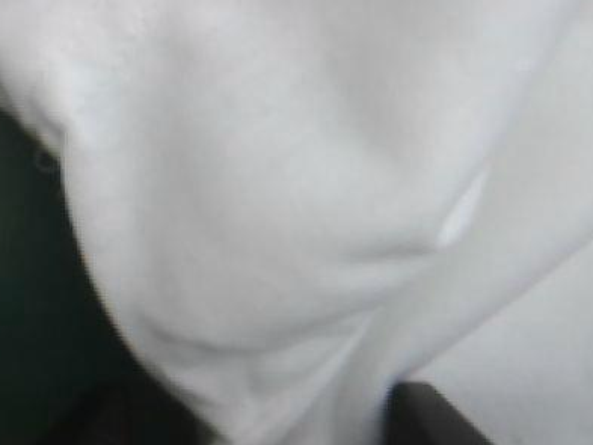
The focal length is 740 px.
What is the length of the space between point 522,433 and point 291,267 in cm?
6.1

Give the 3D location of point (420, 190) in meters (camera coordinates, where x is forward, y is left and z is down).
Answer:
(0.097, -0.016, -0.004)

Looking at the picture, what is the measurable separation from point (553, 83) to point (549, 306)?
3.7cm

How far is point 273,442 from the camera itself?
0.114 meters

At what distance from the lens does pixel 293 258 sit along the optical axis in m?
0.096

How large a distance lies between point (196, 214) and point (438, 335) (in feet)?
0.154

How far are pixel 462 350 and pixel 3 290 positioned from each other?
0.250 feet

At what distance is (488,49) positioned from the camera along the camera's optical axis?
3.80 inches

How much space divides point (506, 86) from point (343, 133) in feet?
0.071

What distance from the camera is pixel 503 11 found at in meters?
0.096

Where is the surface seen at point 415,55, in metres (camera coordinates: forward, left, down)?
(0.097, -0.015, -0.021)

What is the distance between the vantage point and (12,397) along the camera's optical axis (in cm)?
12.3

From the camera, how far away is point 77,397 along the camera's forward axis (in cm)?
12.4

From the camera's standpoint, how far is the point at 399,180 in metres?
0.097

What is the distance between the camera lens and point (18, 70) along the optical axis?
99 mm

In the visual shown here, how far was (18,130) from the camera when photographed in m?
0.113

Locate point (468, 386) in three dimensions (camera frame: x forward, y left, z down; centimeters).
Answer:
(12.8, -2.9, 2.8)
